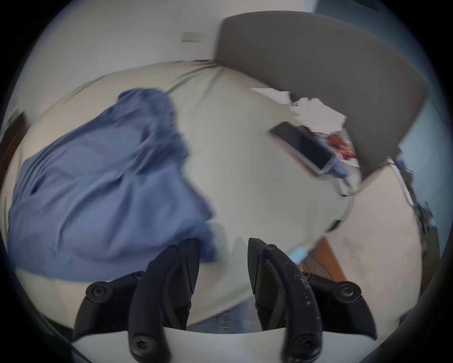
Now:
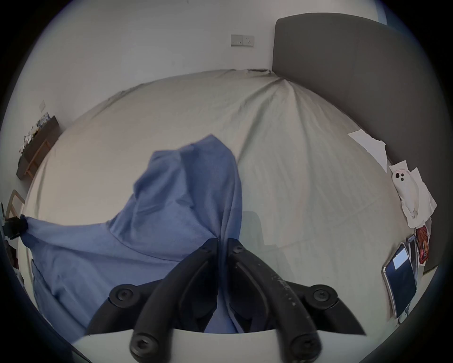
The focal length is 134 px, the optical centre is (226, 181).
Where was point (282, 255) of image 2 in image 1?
[182, 114]
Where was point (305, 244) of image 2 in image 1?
[195, 112]
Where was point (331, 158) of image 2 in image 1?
[224, 93]
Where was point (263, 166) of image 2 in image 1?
[179, 95]
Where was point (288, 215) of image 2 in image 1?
[187, 105]
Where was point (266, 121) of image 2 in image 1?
[188, 83]
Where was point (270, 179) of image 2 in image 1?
[182, 98]
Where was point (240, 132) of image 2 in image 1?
[171, 87]
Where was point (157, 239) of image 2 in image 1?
[127, 115]
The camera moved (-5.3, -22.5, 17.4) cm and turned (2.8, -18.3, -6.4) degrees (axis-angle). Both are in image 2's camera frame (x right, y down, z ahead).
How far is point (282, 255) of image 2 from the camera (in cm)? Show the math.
Same point in image 1: (182, 114)
Lens distortion: too large to triangulate
Depth by eye: about 12.3 cm
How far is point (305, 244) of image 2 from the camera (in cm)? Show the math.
Same point in image 1: (195, 112)
Lens distortion: too large to triangulate
Depth by eye: about 12.7 cm
